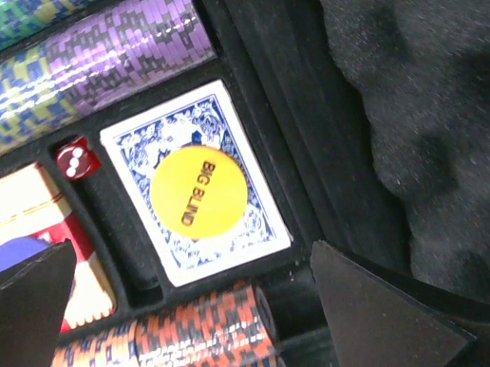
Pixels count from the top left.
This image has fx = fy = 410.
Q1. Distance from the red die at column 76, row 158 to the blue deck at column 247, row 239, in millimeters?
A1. Between the blue deck at column 247, row 239 and the red die at column 76, row 158, the distance is 95 mm.

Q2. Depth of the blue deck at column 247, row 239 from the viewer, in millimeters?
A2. The blue deck at column 247, row 239 sits 209 mm from the camera.

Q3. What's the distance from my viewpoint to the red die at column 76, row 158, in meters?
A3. Looking through the camera, the red die at column 76, row 158 is about 0.207 m away.

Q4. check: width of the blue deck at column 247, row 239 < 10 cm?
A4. Yes

